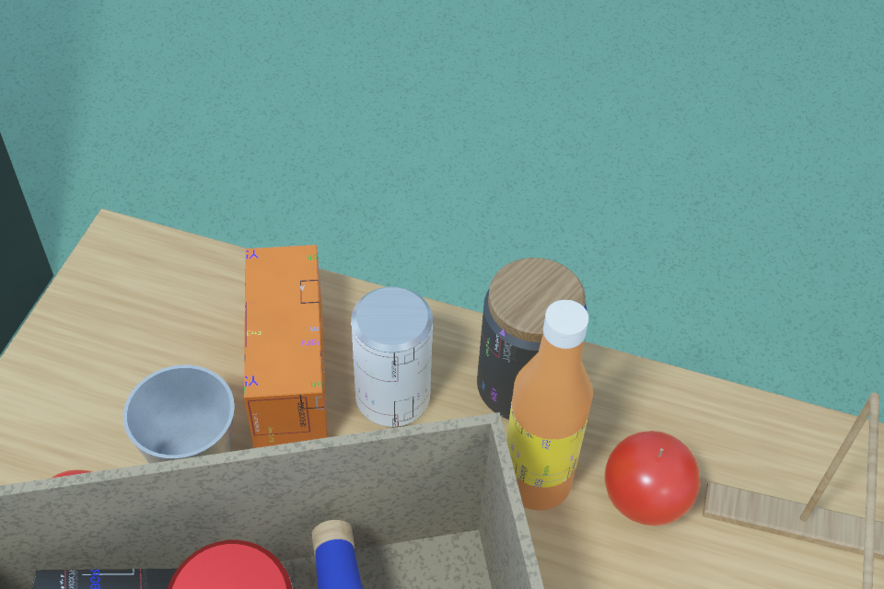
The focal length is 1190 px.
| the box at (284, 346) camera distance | 97.6 cm |
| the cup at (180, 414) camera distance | 100.7 cm |
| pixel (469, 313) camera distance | 111.3 cm |
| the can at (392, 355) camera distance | 94.4 cm |
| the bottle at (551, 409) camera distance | 87.4 cm |
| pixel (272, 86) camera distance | 247.6 cm |
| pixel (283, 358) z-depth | 96.9 cm |
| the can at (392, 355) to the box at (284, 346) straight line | 9.6 cm |
